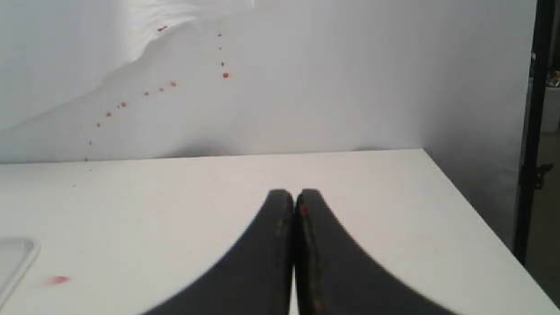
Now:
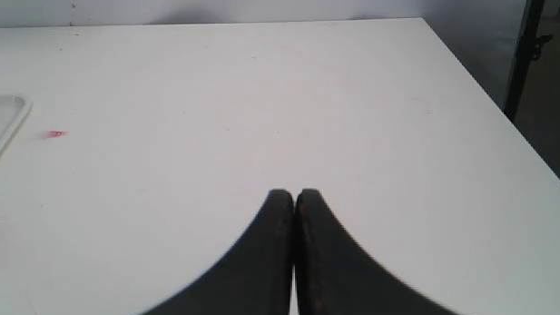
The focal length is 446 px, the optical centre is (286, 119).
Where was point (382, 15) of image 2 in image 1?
[384, 147]
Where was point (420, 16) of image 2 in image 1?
[422, 148]
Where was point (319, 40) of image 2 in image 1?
[325, 173]
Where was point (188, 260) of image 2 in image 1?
out of view
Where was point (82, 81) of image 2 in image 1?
[92, 221]
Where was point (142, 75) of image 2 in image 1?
[151, 213]
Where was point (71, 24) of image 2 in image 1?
[86, 160]
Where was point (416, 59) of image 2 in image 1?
[420, 193]
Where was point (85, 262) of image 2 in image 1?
out of view
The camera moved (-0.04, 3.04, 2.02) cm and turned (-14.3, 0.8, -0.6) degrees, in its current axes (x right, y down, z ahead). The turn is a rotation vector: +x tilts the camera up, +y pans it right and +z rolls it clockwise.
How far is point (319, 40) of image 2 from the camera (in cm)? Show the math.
Same point in image 1: (325, 173)
Lens distortion: small
Without the rotation = (325, 173) rotated by (14.3, -0.8, 0.6) degrees = (319, 61)
Shift in y = 61 − 40 = 21 px
Pixels from centre = 61 − 119 = -58 px
Depth = (focal length × move down − pixels from centre × move ahead) ÷ shift = (446 × 3.04 − (-58) × 2.02) ÷ 21 = (1355.84 − (-117.16)) ÷ 21 = 1473 ÷ 21 = 70.1 cm
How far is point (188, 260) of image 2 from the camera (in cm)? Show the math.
Same point in image 1: out of view, so can't triangulate
Depth by eye ≈ 33.9 cm
